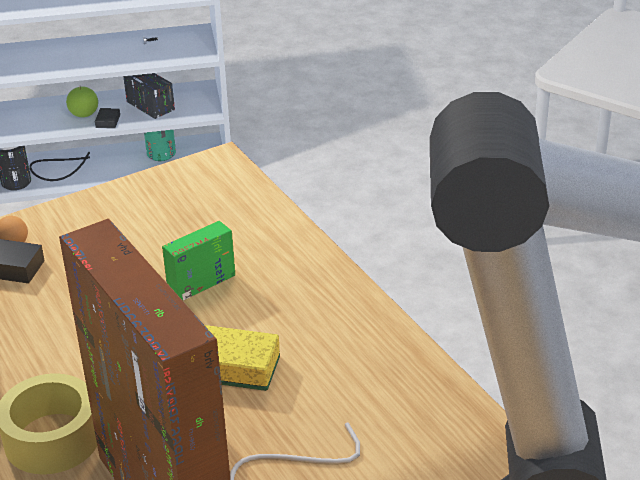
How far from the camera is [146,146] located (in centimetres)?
334.4

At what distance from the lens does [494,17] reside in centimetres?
400.2

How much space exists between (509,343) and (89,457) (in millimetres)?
514

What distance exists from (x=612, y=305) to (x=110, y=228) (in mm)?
1888

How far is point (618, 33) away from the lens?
292.2cm

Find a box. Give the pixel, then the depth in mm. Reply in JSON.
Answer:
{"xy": [199, 260], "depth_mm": 1541}

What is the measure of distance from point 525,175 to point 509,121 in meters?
0.06

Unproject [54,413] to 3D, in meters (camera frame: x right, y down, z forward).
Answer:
(-0.294, 0.192, 1.402)

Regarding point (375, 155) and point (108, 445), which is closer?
point (108, 445)

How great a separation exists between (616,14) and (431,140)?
2.11m

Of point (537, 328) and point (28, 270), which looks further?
point (28, 270)

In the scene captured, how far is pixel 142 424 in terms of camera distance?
1.15 meters

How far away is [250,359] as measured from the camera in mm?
1417

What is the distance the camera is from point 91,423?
1338mm

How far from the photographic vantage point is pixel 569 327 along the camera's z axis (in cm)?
279.8

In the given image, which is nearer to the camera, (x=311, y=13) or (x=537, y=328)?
(x=537, y=328)

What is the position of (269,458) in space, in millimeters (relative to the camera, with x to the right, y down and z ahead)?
(-53, 231, 1339)

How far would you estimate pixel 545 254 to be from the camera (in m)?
1.04
